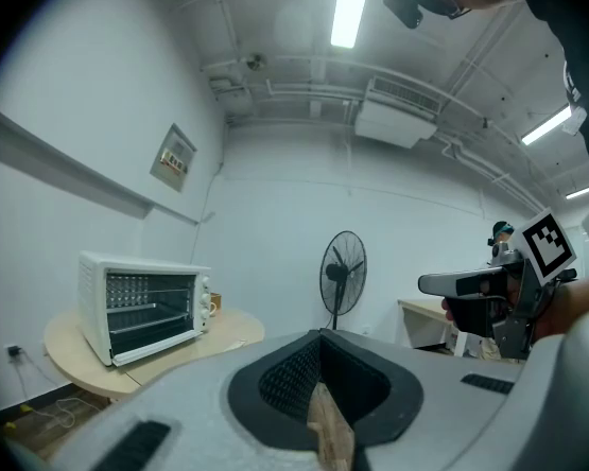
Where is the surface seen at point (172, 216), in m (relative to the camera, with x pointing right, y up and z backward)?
(-1.264, 0.210, -1.486)

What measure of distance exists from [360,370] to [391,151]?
107.30 inches

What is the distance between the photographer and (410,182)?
1.890m

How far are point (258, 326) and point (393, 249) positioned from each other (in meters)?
1.738

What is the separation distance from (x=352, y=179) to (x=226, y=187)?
1641 millimetres

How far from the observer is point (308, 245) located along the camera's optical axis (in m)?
1.814

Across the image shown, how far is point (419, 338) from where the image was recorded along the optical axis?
1.463m

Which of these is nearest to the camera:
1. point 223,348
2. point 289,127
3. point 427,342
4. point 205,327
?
point 223,348

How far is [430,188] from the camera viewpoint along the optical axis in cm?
185.8

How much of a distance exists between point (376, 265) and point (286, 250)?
1075mm

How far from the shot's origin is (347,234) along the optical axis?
4.563 ft

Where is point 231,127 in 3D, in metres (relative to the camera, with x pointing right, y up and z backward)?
(-1.002, 1.689, -2.249)

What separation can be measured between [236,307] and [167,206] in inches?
50.81

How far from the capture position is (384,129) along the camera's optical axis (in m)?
1.731

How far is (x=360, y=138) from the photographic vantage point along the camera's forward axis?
2063mm

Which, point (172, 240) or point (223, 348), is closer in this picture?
point (223, 348)

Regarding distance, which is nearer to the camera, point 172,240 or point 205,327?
point 205,327

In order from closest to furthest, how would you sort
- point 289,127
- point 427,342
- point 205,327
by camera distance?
1. point 205,327
2. point 427,342
3. point 289,127

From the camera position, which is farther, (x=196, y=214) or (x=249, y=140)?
(x=249, y=140)

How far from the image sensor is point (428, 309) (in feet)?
3.549

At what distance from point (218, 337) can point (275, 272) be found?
1238 mm

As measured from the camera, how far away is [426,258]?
1675 mm

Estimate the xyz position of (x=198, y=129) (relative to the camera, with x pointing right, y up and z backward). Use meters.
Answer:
(-1.137, 1.247, -1.614)
